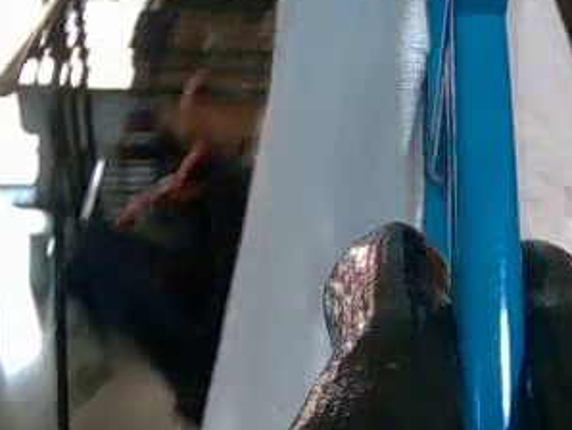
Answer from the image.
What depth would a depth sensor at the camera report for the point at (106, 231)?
approximately 85 cm

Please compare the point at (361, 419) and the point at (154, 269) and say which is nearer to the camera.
the point at (361, 419)

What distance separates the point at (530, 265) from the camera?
approximately 8 cm

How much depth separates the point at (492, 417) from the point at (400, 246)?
approximately 2 cm

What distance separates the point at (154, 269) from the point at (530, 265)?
approximately 80 cm

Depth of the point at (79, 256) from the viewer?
approximately 85 cm

